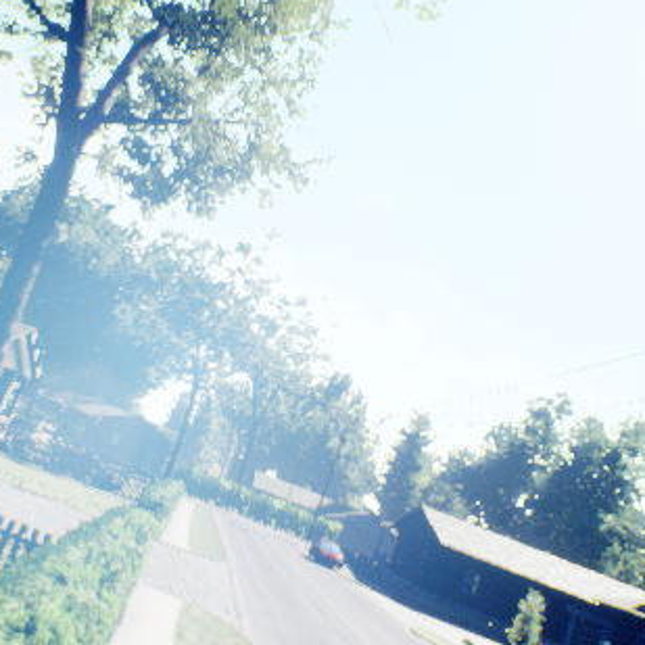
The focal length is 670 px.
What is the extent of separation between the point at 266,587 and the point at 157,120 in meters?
18.2

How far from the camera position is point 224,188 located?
58.4 ft

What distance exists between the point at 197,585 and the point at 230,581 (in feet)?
13.1

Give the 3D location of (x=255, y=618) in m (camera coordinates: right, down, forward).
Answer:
(-2.01, 8.39, 18.71)

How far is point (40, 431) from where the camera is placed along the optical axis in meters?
53.5

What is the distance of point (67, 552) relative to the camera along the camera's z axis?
8537 millimetres

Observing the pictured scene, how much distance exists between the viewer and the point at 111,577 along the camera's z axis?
8040 millimetres

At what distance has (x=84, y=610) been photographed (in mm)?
6101

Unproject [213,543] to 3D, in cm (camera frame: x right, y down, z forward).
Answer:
(-563, 1109, 3292)

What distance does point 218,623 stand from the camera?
52.1ft

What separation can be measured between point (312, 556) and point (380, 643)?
103ft

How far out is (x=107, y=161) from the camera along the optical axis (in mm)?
19206

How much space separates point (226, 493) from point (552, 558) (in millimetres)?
36783

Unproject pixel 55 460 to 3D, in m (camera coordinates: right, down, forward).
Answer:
(-15.78, 8.06, 37.41)

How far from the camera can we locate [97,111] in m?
14.4

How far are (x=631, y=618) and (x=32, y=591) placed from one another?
40.0 meters

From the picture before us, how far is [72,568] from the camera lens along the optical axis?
7.43 m
